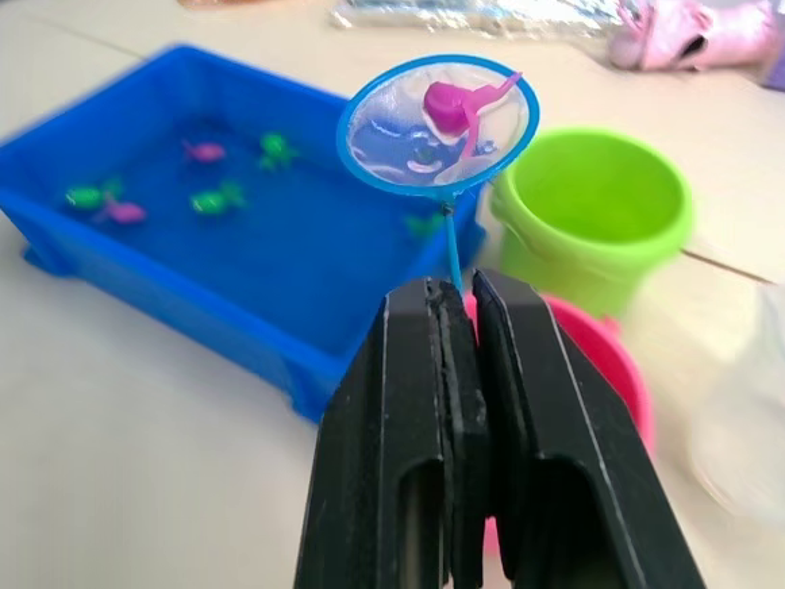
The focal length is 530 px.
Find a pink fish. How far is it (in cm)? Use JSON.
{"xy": [206, 153], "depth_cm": 40.0}
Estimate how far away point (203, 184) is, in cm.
38.4
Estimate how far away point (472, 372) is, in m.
0.07
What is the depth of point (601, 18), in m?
0.58
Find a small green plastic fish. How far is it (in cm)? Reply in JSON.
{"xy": [211, 203], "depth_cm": 36.1}
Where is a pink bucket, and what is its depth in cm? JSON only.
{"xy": [592, 335], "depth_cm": 24.9}
